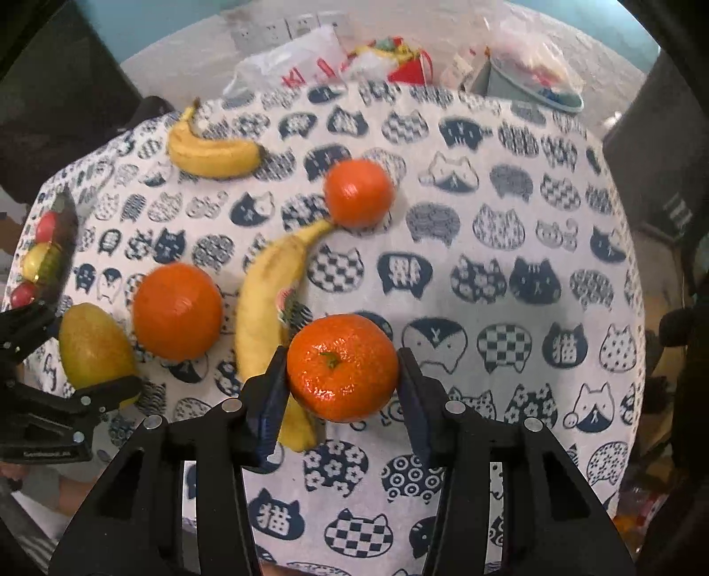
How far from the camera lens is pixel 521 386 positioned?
142 mm

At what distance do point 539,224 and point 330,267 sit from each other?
167 millimetres

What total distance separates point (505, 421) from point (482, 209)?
0.15 meters

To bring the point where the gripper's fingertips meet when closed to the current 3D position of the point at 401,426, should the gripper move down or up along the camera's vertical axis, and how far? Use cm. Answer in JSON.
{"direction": "down", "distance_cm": 4.9}

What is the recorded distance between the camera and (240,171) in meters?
0.21

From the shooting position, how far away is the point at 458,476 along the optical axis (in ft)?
0.16

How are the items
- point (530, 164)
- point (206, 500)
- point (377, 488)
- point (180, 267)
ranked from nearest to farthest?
point (206, 500) < point (377, 488) < point (180, 267) < point (530, 164)

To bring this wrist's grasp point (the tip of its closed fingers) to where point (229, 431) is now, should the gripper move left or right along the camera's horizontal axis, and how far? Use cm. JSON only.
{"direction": "left", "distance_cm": 3.3}

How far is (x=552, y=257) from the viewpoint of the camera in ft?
0.52

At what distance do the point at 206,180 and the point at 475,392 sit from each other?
11.29 inches

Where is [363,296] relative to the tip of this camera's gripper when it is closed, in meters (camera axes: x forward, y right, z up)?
(0.052, 0.013, 0.030)

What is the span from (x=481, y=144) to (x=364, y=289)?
0.530 ft

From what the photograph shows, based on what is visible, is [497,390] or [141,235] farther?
[141,235]

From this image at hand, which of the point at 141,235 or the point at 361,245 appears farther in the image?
the point at 141,235

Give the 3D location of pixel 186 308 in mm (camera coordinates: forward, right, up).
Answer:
(142, -92, -13)

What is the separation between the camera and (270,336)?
152 millimetres

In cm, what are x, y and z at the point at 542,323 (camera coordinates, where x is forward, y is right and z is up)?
(14.9, 13.6, -2.5)

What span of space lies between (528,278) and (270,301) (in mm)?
174

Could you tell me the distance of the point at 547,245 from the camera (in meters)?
0.16

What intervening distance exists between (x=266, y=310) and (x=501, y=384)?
0.506 ft

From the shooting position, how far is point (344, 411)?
92mm

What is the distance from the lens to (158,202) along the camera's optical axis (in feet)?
0.74

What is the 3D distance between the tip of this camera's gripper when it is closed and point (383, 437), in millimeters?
63

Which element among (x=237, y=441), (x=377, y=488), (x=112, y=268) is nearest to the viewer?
(x=237, y=441)

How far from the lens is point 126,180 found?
0.23m

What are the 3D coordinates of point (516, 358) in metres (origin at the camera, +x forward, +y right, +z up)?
(0.148, 0.113, -0.047)

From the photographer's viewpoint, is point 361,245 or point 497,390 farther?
point 361,245
